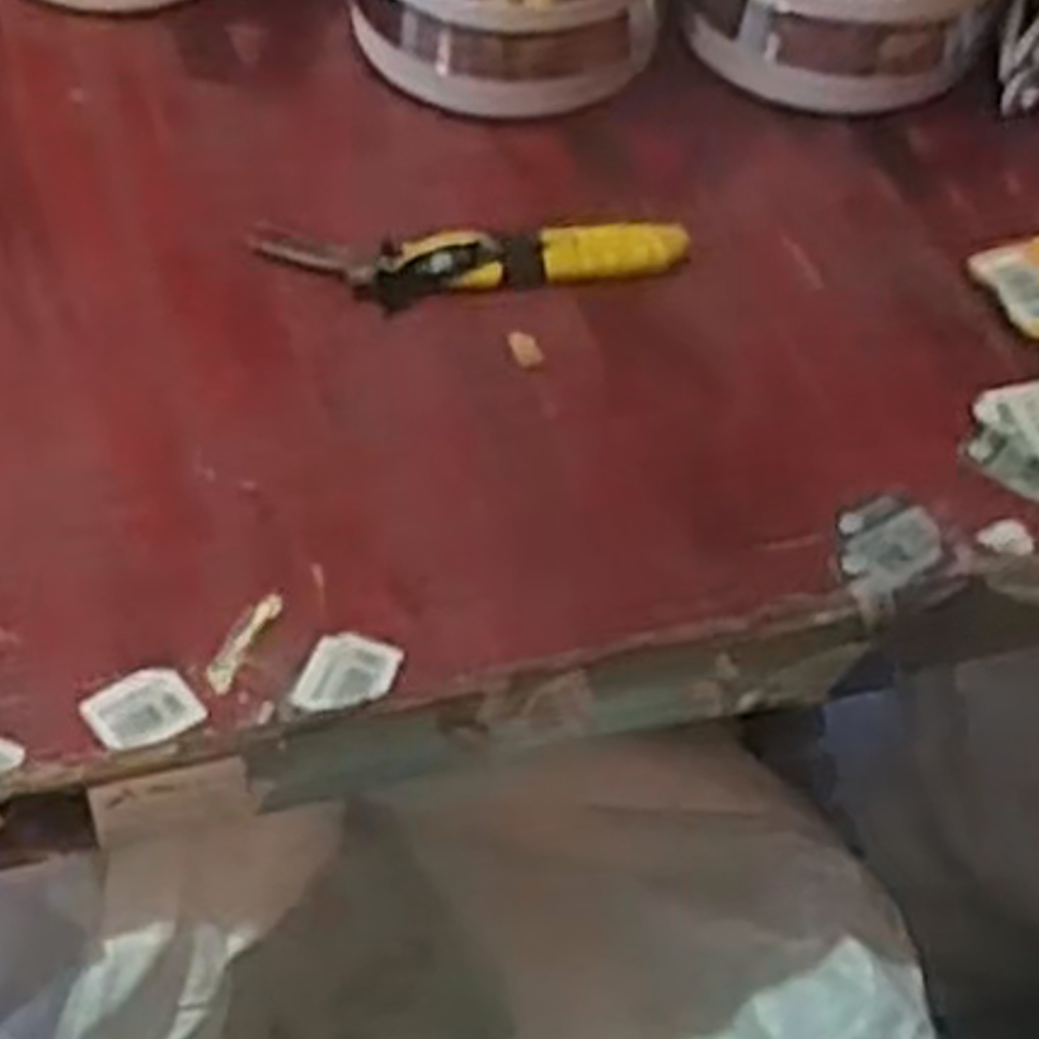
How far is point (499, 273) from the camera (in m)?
0.660
